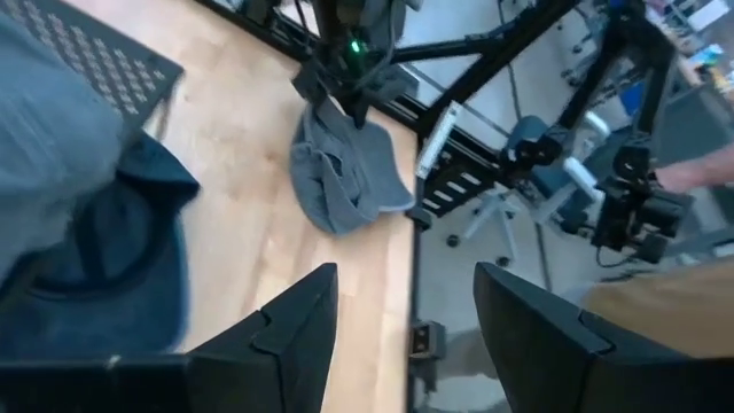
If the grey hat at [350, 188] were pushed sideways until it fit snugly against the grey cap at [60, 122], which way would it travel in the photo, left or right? Left
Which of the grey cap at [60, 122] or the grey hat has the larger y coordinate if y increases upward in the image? The grey cap
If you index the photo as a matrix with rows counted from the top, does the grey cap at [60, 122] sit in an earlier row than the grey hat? Yes
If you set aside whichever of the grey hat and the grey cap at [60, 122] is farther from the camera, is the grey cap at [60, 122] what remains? Yes
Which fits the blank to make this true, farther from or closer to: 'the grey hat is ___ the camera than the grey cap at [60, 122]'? Farther from
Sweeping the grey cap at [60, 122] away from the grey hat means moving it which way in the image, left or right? Left
